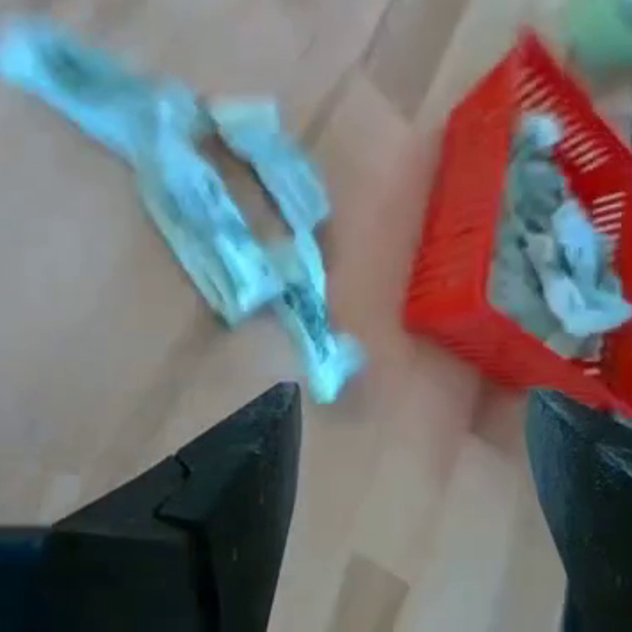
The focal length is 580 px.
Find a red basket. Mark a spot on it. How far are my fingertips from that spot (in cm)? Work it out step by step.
Where the fingertips would meet: at (422, 417), depth ≈ 11.0 cm
Red basket: at (449, 312), depth ≈ 21.9 cm
Ahead = object depth - fingertip depth = 21.9 - 11.0 = 10.9 cm
Right of the fingertips ≈ 2.0 cm
Down from the fingertips ≈ -2.1 cm
Distance = sqrt(ahead^2 + right^2 + down^2) = sqrt(10.9^2 + 2.0^2 + (-2.1)^2) = 11.3 cm
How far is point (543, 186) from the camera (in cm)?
28.6
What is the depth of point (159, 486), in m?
0.067
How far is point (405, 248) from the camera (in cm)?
26.3
